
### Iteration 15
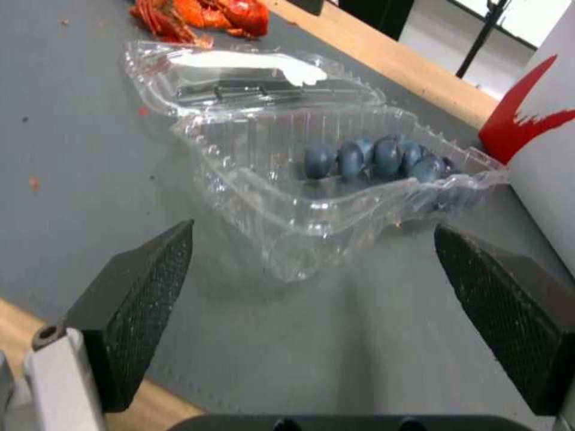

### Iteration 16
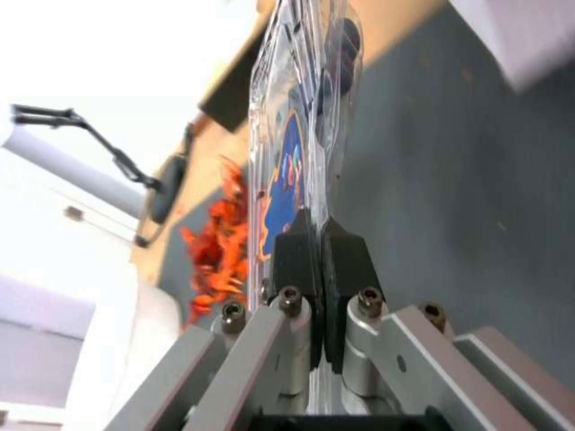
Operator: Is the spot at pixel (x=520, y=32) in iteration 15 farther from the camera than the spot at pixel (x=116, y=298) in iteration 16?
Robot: Yes
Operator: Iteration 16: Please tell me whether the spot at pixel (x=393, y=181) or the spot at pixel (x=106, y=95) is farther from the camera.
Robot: The spot at pixel (x=106, y=95)
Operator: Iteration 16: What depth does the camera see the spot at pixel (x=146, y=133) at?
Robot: About 0.861 m
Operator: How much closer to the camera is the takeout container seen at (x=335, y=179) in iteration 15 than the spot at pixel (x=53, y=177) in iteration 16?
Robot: 0.650 m
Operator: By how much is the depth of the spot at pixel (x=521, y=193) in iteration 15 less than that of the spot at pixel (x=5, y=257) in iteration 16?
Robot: 0.492 m
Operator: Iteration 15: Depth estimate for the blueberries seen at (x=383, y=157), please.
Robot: About 0.204 m
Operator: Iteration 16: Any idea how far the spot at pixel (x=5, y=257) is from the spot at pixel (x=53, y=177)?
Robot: About 0.196 m
